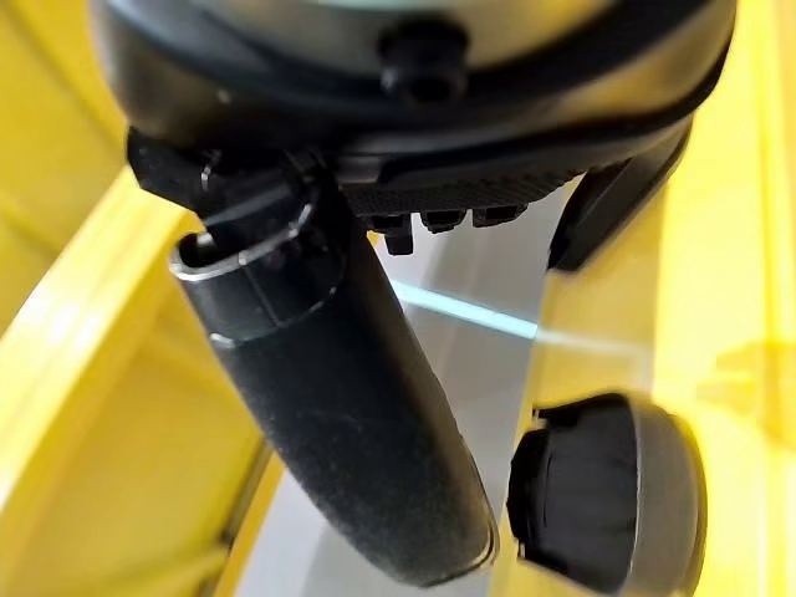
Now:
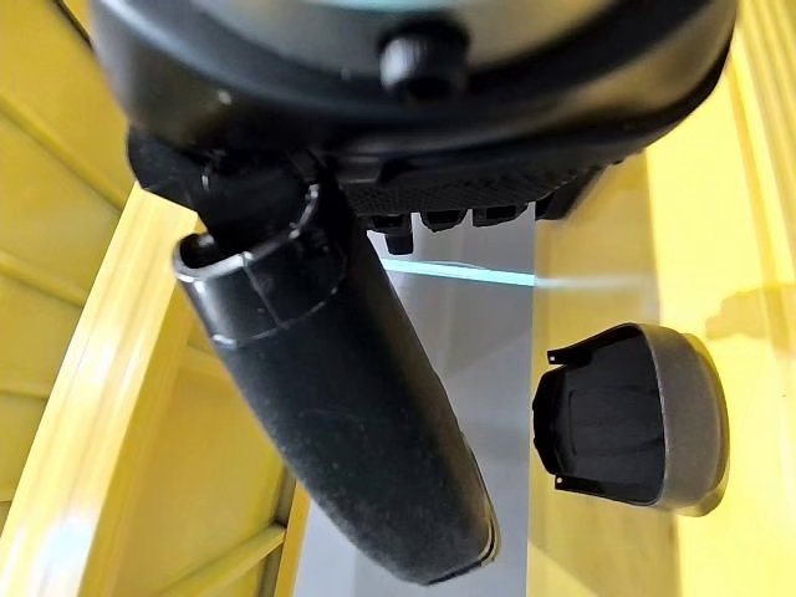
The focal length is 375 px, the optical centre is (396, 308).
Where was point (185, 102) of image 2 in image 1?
on the gripper
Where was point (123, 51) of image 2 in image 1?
on the gripper
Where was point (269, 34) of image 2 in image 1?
on the gripper
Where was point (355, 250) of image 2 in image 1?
on the gripper
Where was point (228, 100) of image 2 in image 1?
on the gripper
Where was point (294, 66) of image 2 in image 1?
on the gripper
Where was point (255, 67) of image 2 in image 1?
on the gripper
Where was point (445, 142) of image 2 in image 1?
on the gripper
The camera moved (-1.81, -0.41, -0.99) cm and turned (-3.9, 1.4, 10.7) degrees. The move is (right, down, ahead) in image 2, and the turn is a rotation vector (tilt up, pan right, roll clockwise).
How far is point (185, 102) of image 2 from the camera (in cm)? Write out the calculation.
Same point in image 1: it moves with the camera, so can't triangulate
Depth ≈ 5.0 cm
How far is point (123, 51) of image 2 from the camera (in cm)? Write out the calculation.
Same point in image 1: it moves with the camera, so can't triangulate
Depth ≈ 4.8 cm
